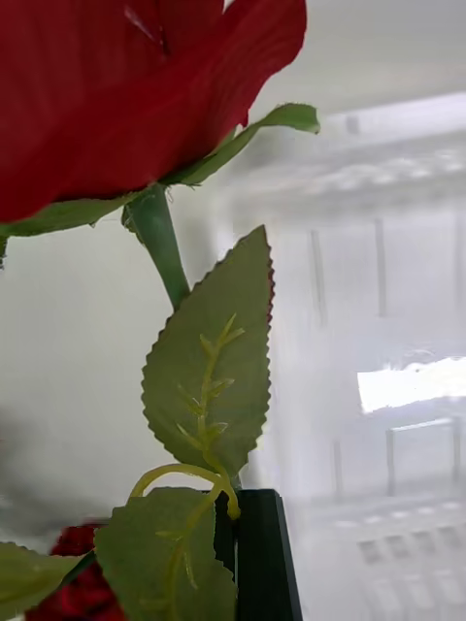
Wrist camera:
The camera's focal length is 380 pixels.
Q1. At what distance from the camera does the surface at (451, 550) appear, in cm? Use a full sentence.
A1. In camera coordinates, the surface at (451, 550) has a depth of 33 cm.

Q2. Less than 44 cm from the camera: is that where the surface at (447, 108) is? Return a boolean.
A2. True

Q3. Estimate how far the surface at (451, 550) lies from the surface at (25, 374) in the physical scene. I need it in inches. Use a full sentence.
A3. The straight-line distance between the surface at (25, 374) and the surface at (451, 550) is 15 in.

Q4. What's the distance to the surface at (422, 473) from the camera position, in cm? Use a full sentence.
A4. The z-distance from the camera to the surface at (422, 473) is 34 cm.

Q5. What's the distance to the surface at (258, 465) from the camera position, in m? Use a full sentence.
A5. The estimated depth of the surface at (258, 465) from the camera is 0.33 m.

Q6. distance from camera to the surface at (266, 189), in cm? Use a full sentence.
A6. The range from the camera to the surface at (266, 189) is 27 cm.

